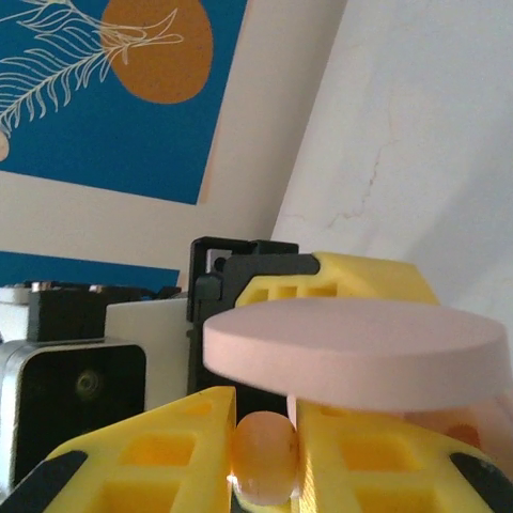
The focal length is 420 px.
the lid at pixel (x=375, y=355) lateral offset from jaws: 1.4 cm to the right
